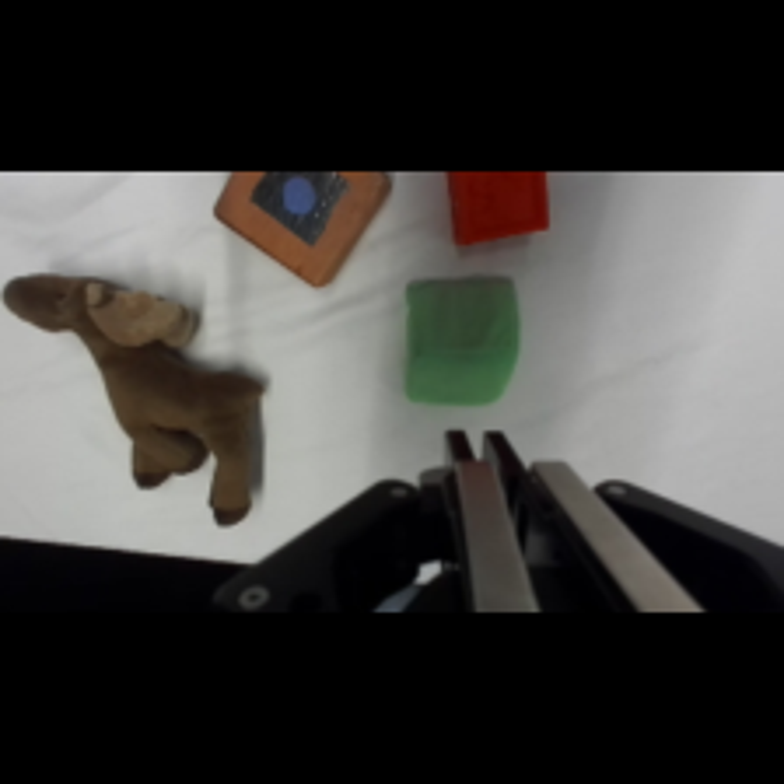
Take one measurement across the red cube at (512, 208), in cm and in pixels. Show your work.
Physical size: about 5.9 cm
Edges: (453, 208), (547, 208)
Size in pixels = 547 - 453 = 94 px
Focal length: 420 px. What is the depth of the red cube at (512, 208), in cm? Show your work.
Depth = focal length * physical size / size in pixels = 420 * 5.9 / 94 = 26.4 cm
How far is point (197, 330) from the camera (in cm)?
35.3
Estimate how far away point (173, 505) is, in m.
0.408
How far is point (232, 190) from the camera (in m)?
0.284
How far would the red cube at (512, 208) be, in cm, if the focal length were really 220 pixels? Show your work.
Depth = focal length * physical size / size in pixels = 220 * 5.9 / 94 = 13.8 cm
